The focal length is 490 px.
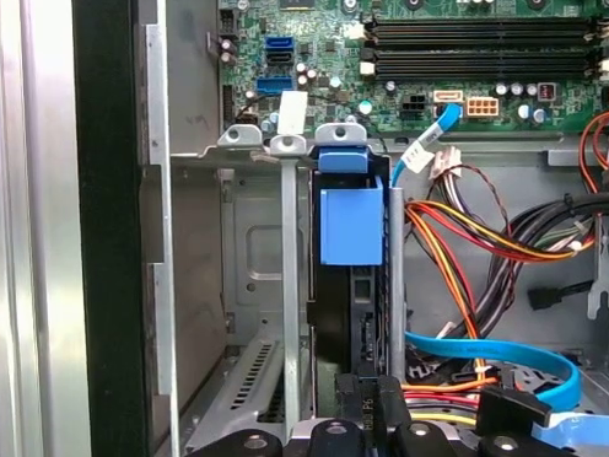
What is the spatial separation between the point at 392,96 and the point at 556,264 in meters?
0.155

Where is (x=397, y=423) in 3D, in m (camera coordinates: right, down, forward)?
(0.023, 0.047, 0.118)

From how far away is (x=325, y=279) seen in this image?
17.2 cm

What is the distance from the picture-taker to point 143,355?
0.160 m

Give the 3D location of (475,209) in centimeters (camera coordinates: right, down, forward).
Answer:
(11.1, -1.2, 30.8)

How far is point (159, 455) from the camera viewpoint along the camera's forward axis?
0.552 ft

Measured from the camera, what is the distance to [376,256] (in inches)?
6.52

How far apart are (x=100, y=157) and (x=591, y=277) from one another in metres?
0.299

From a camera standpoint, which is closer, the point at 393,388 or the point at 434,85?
the point at 393,388

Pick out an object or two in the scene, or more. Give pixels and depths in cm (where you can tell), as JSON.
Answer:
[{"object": "flat blue cable", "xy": [522, 358]}, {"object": "disk", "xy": [350, 222], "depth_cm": 16.5}]

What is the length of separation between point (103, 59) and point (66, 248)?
0.228 meters

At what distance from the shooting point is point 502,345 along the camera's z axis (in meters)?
0.198

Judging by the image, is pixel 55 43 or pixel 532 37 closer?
pixel 532 37

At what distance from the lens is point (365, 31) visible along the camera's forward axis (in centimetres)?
28.6

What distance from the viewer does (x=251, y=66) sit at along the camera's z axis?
11.85 inches

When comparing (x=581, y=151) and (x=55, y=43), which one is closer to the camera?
(x=581, y=151)

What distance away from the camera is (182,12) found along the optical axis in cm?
24.3

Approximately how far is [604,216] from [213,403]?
223 mm
